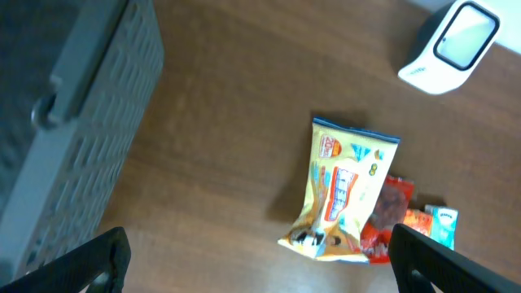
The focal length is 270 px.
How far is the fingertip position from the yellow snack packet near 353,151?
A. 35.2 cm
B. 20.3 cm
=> A. 35.2 cm
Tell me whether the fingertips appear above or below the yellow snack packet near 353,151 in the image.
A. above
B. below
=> B. below
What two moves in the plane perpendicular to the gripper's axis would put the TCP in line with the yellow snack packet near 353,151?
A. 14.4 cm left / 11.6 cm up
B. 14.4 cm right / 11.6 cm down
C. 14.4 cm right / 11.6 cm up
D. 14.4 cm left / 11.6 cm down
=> B. 14.4 cm right / 11.6 cm down
